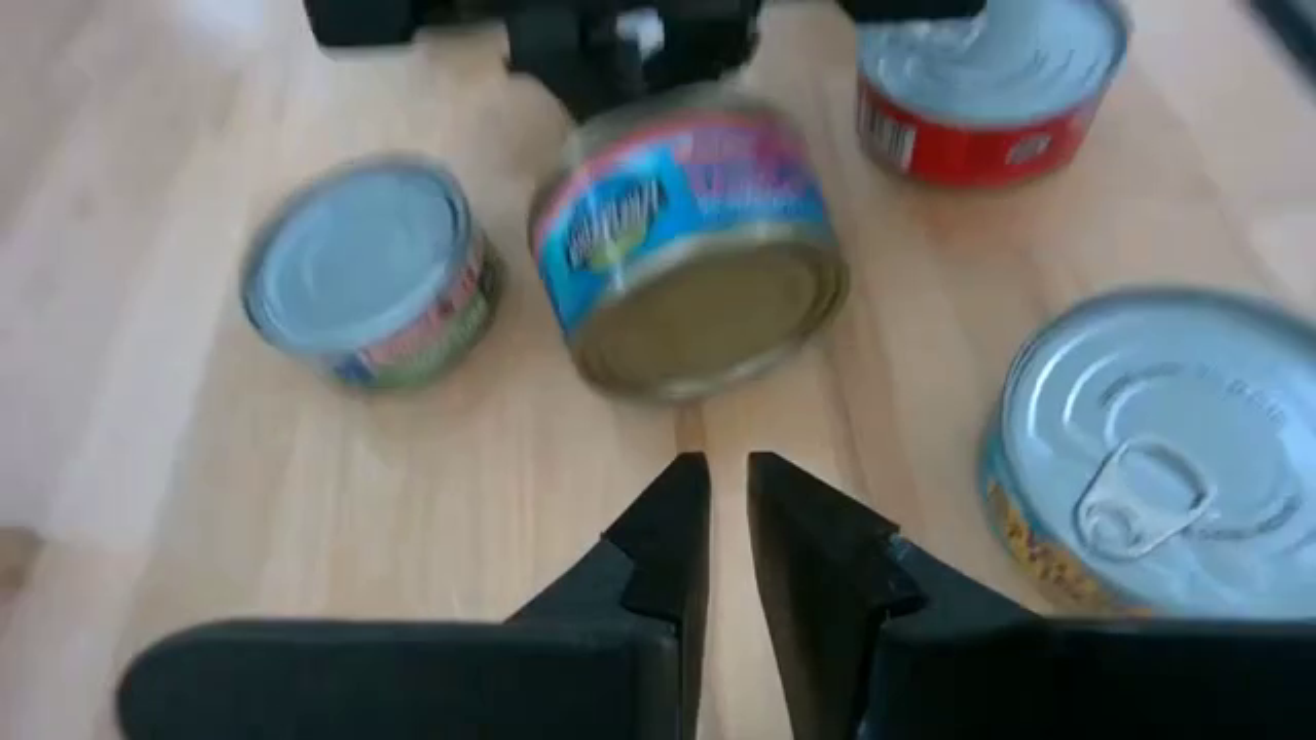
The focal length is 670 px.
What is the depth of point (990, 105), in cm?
21.4
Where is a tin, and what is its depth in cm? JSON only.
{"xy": [983, 85], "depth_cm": 21.8}
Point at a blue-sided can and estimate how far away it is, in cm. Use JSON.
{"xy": [683, 237], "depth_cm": 14.9}
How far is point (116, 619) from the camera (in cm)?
21.7
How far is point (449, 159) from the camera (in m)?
0.297
